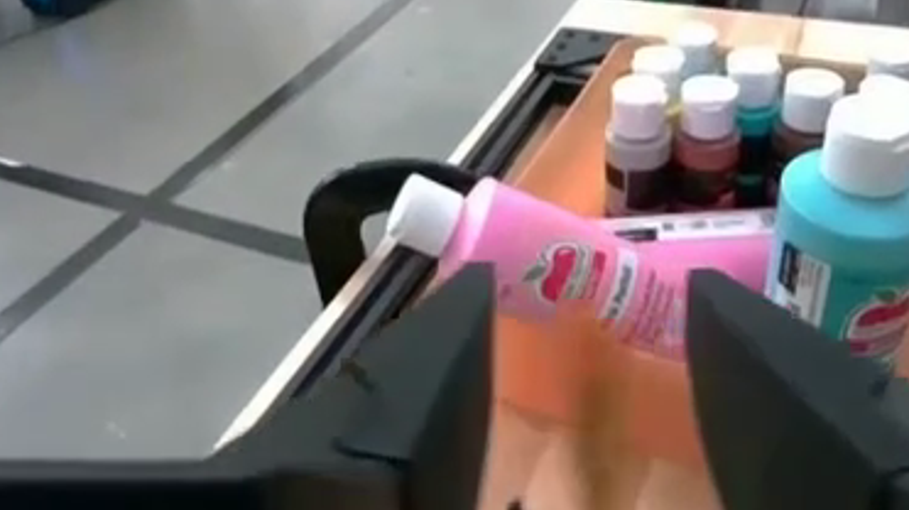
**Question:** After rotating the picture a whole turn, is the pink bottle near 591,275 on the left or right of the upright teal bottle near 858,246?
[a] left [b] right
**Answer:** a

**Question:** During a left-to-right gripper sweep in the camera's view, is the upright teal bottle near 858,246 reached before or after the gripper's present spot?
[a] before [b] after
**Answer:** b

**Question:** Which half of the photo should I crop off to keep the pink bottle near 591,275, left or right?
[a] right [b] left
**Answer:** b

